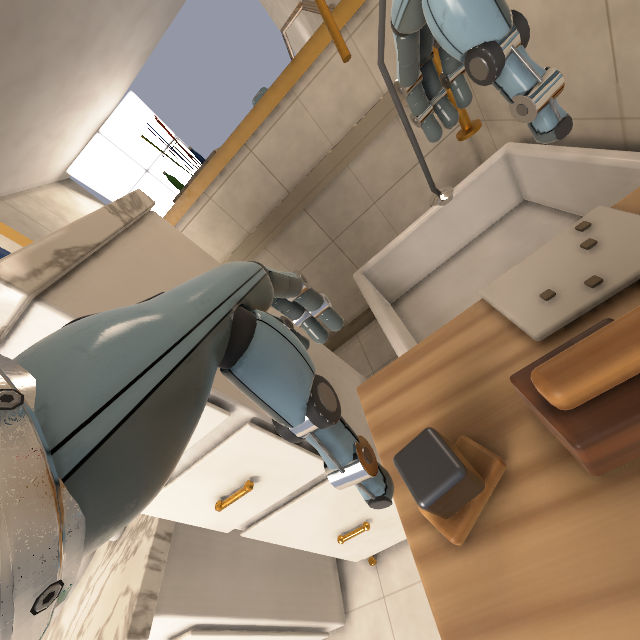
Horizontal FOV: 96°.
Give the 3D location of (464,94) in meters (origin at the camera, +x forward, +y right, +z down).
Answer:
(0.266, 0.134, -0.209)

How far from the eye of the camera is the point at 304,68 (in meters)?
1.182

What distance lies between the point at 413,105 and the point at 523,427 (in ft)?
1.149

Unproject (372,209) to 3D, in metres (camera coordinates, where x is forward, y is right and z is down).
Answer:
(1.572, 0.287, -0.603)

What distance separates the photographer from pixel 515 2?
0.804 metres

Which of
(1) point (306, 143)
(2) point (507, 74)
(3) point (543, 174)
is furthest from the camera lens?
(1) point (306, 143)

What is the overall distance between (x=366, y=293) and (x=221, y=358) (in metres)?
1.161

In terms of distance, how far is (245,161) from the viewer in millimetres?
1354

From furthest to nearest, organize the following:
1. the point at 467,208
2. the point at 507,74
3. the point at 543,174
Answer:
the point at 467,208, the point at 543,174, the point at 507,74

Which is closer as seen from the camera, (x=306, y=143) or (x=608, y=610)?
(x=608, y=610)

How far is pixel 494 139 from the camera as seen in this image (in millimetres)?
1306

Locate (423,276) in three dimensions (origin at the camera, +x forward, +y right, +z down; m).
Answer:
(1.426, 0.512, -0.215)

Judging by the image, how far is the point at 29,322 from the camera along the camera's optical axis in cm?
38.7

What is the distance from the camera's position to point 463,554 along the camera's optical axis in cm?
29.3

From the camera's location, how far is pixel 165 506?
2.160 feet

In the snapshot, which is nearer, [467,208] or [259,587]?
[259,587]

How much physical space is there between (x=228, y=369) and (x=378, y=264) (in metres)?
1.311

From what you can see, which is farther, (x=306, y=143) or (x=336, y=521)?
(x=306, y=143)

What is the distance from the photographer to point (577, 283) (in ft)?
1.167

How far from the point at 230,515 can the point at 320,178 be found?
4.618ft

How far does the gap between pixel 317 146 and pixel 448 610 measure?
61.21 inches

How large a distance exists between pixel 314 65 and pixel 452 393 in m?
1.428

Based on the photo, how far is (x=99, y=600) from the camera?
0.725 m
